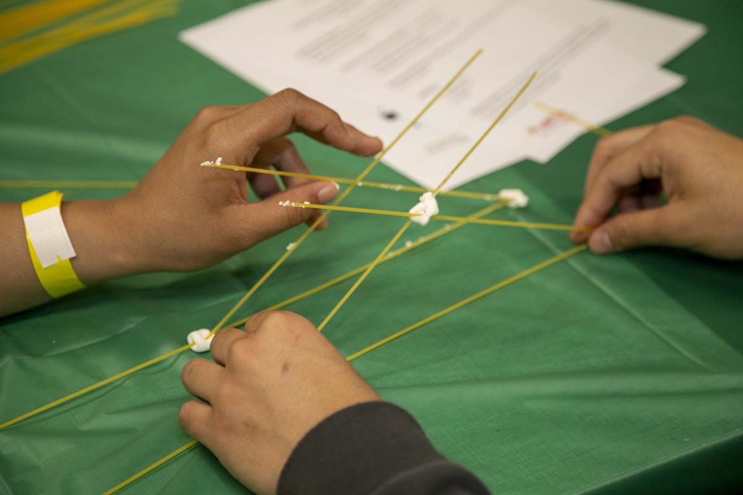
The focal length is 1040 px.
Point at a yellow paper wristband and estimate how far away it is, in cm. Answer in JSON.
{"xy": [59, 270], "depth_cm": 56.2}
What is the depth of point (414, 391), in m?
0.536
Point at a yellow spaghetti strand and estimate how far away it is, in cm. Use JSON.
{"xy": [442, 216], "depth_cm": 62.6}
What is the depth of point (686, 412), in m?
0.529
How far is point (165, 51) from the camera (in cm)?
77.1
